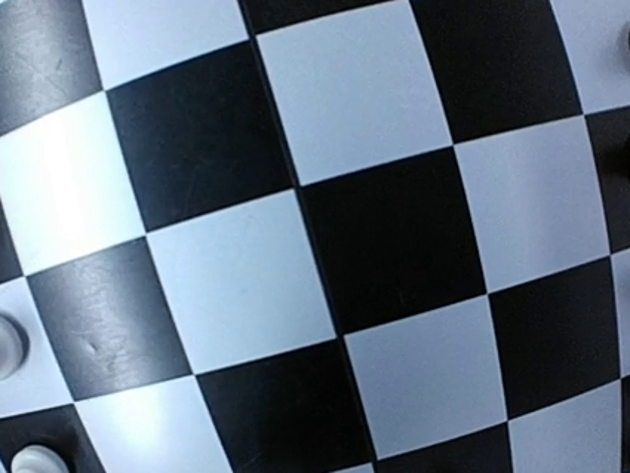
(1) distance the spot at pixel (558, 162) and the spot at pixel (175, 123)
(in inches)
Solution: 3.1 in
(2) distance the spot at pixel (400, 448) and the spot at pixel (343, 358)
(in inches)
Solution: 1.0 in
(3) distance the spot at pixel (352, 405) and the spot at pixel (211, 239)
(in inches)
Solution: 1.8 in
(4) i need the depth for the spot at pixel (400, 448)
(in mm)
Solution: 105 mm
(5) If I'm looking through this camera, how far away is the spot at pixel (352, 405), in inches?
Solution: 4.1 in
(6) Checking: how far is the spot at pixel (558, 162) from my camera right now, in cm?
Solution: 9.8 cm
